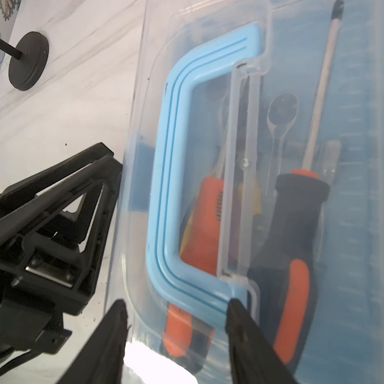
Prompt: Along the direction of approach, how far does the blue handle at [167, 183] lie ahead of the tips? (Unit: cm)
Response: 5.7 centimeters.

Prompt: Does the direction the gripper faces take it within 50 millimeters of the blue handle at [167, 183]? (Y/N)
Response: Y.

